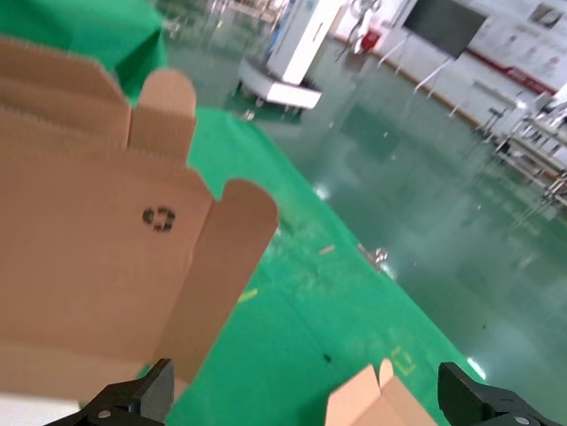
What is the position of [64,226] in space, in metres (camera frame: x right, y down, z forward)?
(-0.163, 0.010, 0.275)

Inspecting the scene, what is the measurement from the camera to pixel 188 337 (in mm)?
360

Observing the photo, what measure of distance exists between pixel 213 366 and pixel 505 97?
19.957 ft

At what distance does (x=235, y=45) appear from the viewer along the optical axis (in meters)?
4.023

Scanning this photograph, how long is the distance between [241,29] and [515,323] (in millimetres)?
4319

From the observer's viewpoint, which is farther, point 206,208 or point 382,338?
point 382,338

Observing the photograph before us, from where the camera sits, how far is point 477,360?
5.872 ft

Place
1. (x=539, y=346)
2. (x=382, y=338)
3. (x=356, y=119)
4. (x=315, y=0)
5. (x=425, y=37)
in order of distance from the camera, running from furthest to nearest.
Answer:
1. (x=425, y=37)
2. (x=356, y=119)
3. (x=315, y=0)
4. (x=539, y=346)
5. (x=382, y=338)

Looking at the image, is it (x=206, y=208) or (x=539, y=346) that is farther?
(x=539, y=346)

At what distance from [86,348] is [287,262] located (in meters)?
0.343

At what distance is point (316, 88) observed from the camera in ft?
10.352

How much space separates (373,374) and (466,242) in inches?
104.01

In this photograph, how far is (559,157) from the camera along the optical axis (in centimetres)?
477.6

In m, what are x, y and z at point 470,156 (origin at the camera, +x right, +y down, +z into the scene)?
(2.368, -0.713, 4.653)

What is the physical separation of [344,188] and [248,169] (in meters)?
1.830

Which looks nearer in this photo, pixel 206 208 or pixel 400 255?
pixel 206 208

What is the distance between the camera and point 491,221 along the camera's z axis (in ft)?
11.213

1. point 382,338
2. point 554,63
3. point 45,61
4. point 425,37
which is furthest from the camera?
point 425,37

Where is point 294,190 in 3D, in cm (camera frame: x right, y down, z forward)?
(2.6, -5.0, 84.0)

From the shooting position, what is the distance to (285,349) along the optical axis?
50.1 centimetres

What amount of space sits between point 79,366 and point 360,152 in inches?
122.11

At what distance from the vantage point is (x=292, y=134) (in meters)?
2.915

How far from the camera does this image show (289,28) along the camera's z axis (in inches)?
111.41
